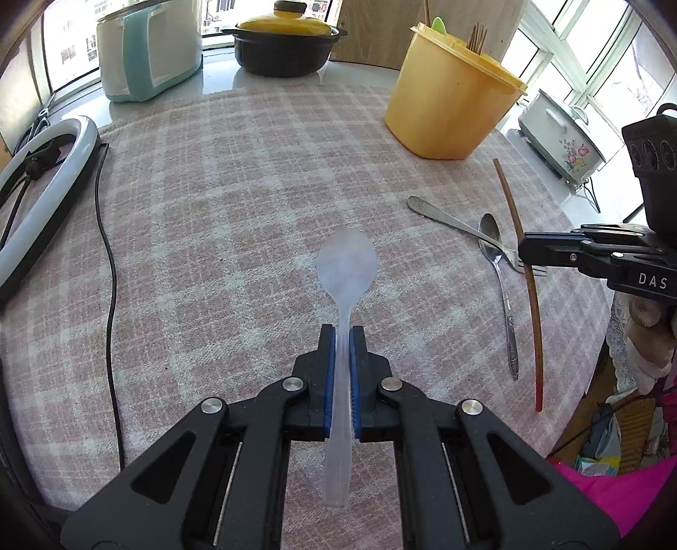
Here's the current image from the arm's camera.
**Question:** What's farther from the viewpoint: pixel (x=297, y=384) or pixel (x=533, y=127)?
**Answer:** pixel (x=533, y=127)

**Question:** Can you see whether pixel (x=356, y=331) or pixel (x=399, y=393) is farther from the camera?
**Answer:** pixel (x=356, y=331)

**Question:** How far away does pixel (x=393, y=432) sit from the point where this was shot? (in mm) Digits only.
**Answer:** 67

